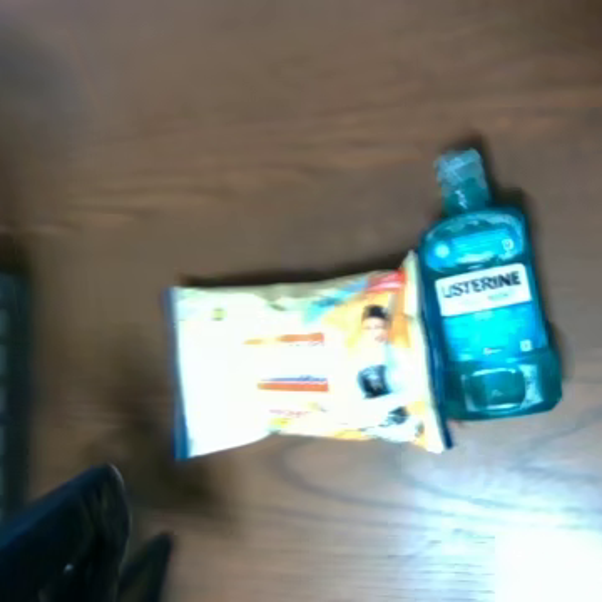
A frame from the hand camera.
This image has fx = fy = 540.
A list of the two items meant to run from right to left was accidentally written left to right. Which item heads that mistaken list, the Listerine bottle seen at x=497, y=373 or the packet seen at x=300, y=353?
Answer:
the packet
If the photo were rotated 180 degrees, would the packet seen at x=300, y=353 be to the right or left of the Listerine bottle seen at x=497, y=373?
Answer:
right
